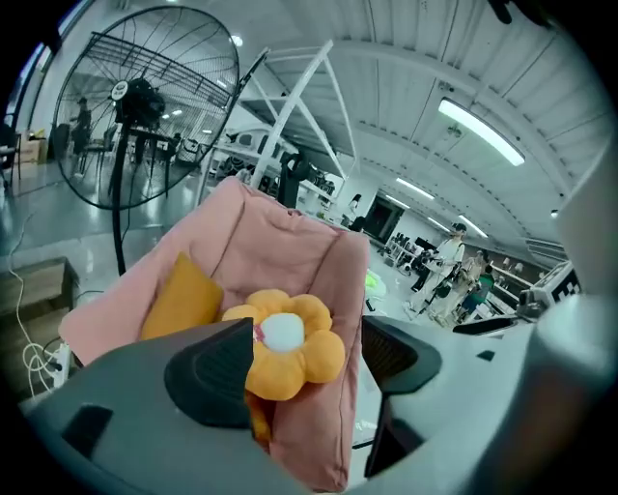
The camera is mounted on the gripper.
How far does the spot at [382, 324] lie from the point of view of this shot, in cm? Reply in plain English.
The range from the camera to the spot at [382, 324] is 6.5 centimetres.
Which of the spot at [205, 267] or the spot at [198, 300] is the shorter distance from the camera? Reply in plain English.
Of the spot at [205, 267] and the spot at [198, 300], the one in front from the camera's view is the spot at [198, 300].
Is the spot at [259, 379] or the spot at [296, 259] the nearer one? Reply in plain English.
For the spot at [259, 379] versus the spot at [296, 259], closer to the camera is the spot at [259, 379].
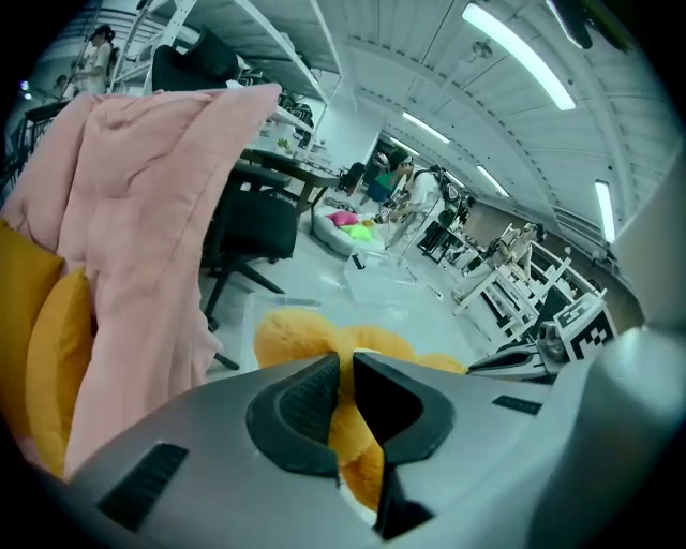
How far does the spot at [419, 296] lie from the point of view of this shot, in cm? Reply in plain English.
The range from the camera to the spot at [419, 296] is 180.2 centimetres.
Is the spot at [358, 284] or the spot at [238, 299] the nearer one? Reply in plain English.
For the spot at [358, 284] versus the spot at [238, 299], closer to the camera is the spot at [238, 299].
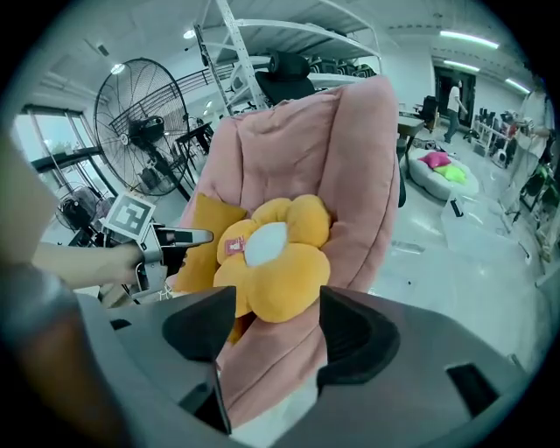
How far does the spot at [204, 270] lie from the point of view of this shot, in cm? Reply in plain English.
The range from the camera to the spot at [204, 270] is 37.7 centimetres.
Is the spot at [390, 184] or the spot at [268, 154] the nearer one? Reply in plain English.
For the spot at [390, 184] versus the spot at [268, 154], closer to the camera is the spot at [390, 184].
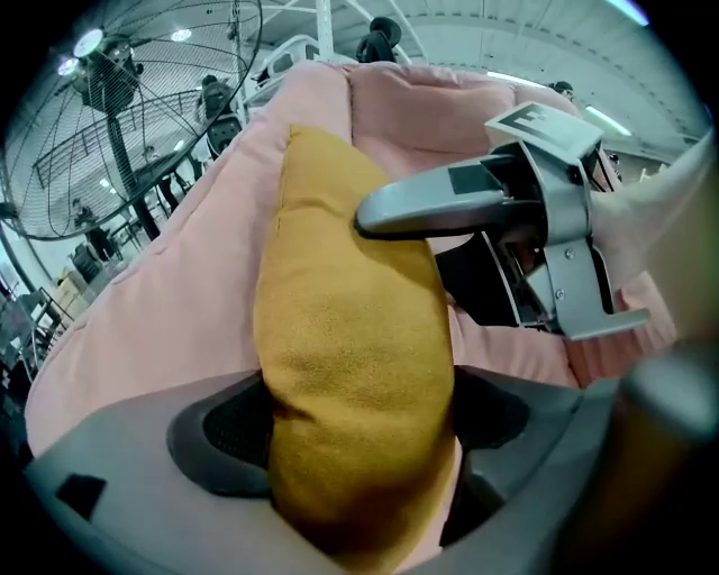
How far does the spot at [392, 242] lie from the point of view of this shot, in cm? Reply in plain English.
The range from the camera to the spot at [392, 242] is 9.1 centimetres.
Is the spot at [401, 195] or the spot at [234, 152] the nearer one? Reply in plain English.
For the spot at [401, 195] versus the spot at [234, 152], closer to the camera is the spot at [401, 195].
